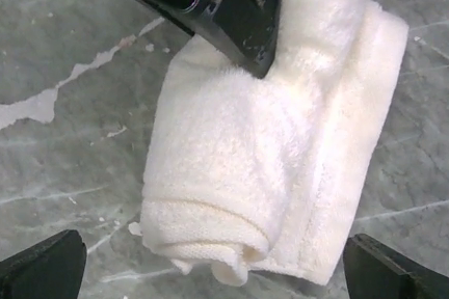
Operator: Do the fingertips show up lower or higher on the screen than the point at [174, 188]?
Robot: lower
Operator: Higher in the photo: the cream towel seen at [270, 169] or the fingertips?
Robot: the cream towel seen at [270, 169]
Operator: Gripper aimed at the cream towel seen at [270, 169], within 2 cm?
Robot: no
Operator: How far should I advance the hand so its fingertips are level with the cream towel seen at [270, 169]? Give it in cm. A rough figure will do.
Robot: approx. 5 cm
